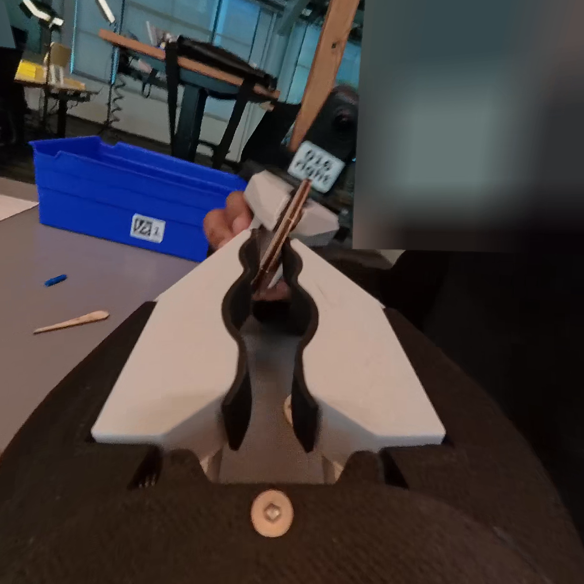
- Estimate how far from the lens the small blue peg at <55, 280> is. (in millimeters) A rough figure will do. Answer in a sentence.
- The small blue peg at <55, 280> appears at a camera distance of 340 millimeters.
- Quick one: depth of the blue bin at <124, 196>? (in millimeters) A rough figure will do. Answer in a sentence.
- From the viewpoint of this photo, the blue bin at <124, 196> is 433 millimeters away.
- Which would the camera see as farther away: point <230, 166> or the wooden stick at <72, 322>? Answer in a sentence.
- Of point <230, 166> and the wooden stick at <72, 322>, the more remote from the camera is point <230, 166>.
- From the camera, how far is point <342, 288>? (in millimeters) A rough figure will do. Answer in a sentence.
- From the viewpoint of this photo, point <342, 288> is 103 millimeters away.
